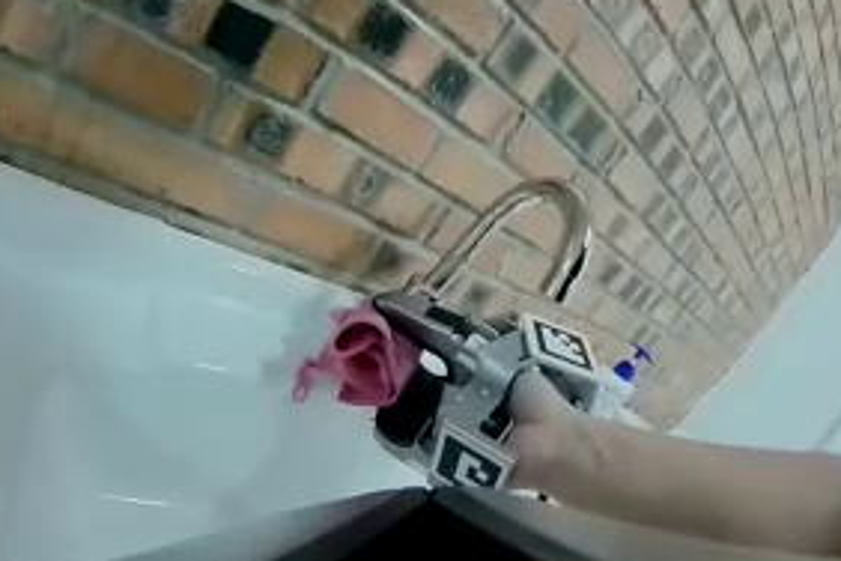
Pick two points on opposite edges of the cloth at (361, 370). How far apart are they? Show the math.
Actual size ≈ 7.2 cm
Opposite edges: (324, 346), (399, 396)
Size in pixels = sqrt((399 - 324)^2 + (396 - 346)^2) = 90 px
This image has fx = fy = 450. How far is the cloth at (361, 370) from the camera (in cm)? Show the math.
Depth = focal length * actual size / size in pixels = 450 * 7.2 / 90 = 36.0 cm
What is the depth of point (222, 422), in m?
0.323
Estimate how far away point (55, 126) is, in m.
0.289
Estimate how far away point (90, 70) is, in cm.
28.0
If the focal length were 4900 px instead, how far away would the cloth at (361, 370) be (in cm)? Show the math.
Depth = focal length * actual size / size in pixels = 4900 * 7.2 / 90 = 392.0 cm
